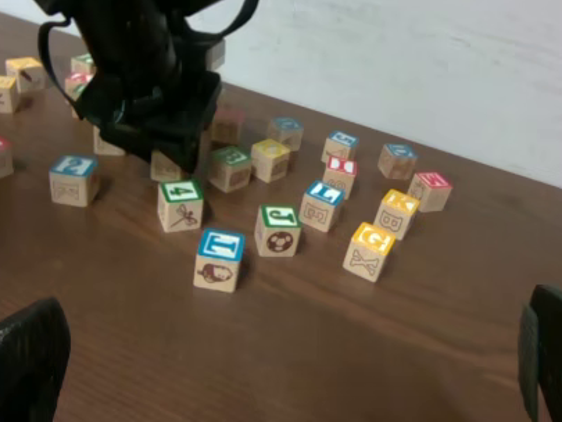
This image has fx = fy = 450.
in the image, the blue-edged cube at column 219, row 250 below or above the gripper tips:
Above
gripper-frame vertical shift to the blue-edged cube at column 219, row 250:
Down by 11.1 cm
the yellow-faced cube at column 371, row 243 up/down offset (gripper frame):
Down by 13.0 cm
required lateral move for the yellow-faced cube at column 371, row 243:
Right
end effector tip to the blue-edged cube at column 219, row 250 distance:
22.6 cm
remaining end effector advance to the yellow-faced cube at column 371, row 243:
23.0 cm
